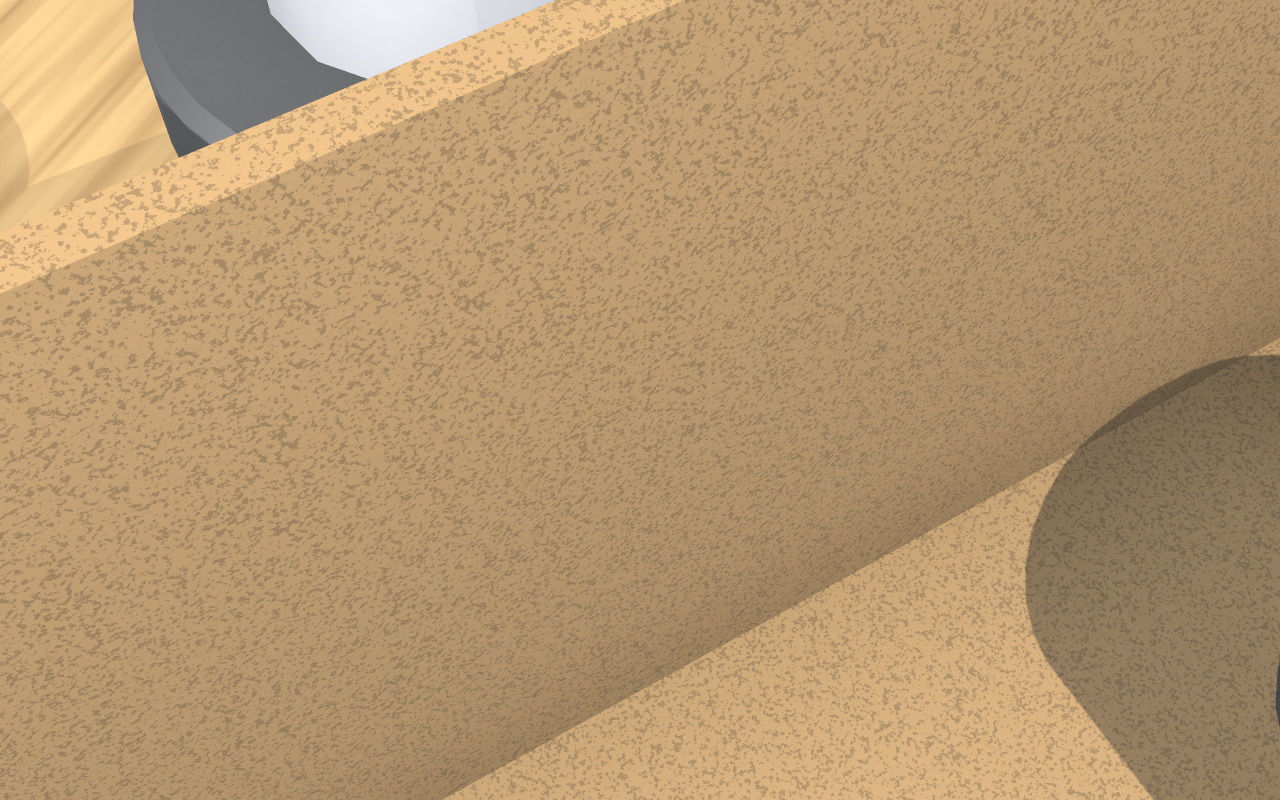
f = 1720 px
The spot at pixel (266, 168) or the spot at pixel (387, 703): which one is nearer the camera?
Answer: the spot at pixel (266, 168)
The spot at pixel (558, 41) or the spot at pixel (846, 426): which one is nearer the camera?
Answer: the spot at pixel (558, 41)
Say the depth of the spot at pixel (689, 780). Report lengths in centimetres.
Answer: 30.8 centimeters
Estimate depth: the spot at pixel (1157, 431). Report lengths in centimetres.
Answer: 34.7 centimeters
Find the depth of the spot at pixel (183, 35). Report lengths in centimetres.
Answer: 36.8 centimeters
